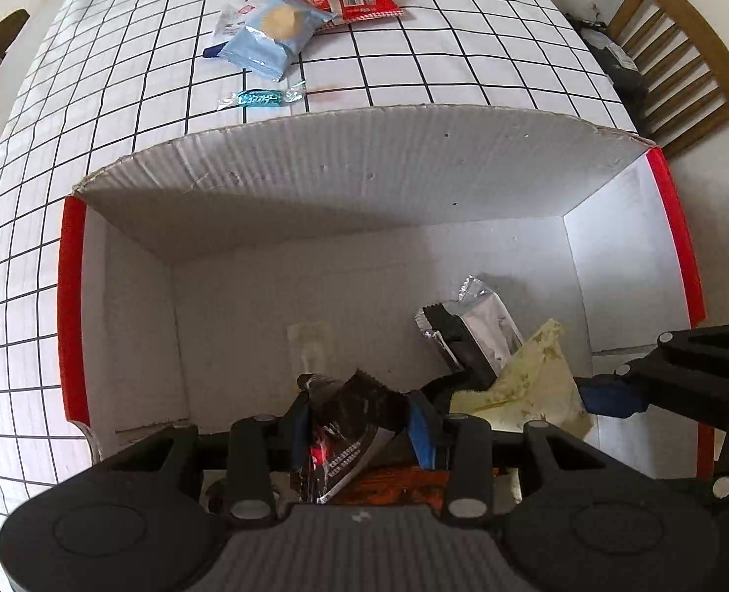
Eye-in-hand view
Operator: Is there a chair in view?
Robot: Yes, part of a wooden chair is at the top right.
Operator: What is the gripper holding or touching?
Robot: It has a dark, shiny packet between its fingers.
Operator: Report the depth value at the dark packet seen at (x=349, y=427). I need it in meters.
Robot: 0.130
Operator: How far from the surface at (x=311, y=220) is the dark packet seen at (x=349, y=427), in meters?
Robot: 0.116
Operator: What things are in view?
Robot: Cardboard box, snack packets, tablecloth, wooden chair, gripper
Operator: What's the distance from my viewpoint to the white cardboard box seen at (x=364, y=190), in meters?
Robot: 0.179
